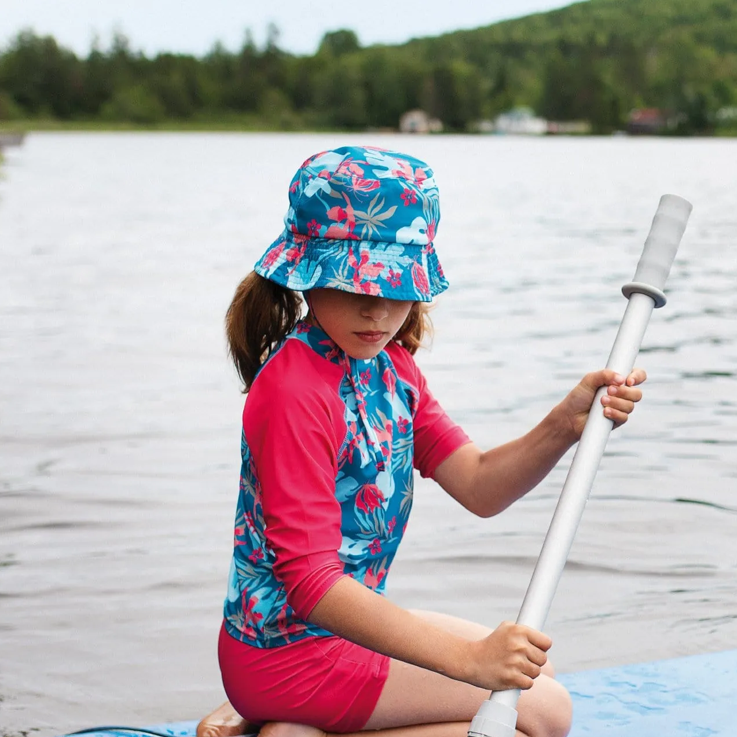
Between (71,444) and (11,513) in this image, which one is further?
(71,444)

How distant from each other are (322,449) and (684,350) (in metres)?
7.37

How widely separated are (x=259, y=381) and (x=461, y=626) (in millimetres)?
670

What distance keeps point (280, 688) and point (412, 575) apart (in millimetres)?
2150

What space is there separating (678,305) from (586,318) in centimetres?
118

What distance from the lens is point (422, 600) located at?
4.45 meters

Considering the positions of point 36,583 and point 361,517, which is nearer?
point 361,517

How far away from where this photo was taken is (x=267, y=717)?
2621 mm

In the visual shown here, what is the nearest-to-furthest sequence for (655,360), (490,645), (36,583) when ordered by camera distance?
(490,645)
(36,583)
(655,360)

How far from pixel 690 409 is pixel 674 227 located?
15.8 ft

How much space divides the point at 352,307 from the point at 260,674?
0.73 metres

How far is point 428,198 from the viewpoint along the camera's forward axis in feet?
7.94

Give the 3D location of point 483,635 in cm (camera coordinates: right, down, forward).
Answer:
(22, 52, 264)

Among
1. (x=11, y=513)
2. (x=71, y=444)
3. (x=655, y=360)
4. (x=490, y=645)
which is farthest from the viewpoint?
(x=655, y=360)

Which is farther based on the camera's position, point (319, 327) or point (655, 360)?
point (655, 360)

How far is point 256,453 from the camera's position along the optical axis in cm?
246

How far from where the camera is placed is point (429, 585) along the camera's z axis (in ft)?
15.0

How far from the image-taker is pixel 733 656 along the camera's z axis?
10.6ft

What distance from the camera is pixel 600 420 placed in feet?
8.24

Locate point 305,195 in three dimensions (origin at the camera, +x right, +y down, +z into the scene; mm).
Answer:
(-108, -296, 2366)

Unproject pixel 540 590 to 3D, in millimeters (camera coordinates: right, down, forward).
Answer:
(296, 381, 2314)

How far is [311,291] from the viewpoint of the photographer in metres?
2.44

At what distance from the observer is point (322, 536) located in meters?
2.36
